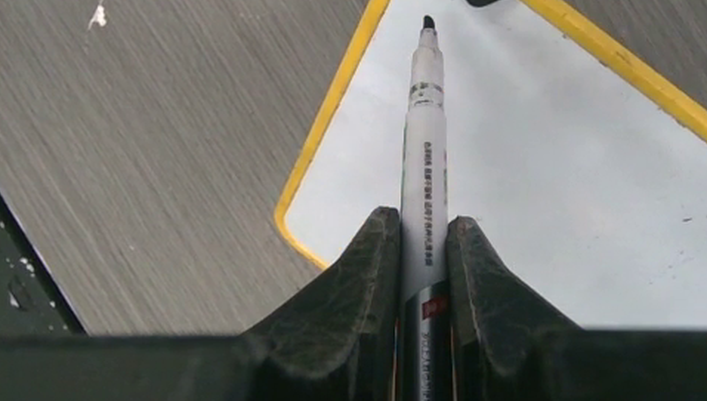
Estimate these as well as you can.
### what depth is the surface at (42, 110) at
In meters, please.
0.377m

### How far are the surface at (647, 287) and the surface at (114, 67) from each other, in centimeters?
29.9cm

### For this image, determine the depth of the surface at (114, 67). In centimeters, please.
37.0cm

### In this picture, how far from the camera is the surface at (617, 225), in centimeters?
21.1cm

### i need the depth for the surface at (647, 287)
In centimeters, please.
22.4cm

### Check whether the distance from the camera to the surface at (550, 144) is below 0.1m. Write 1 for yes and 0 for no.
0

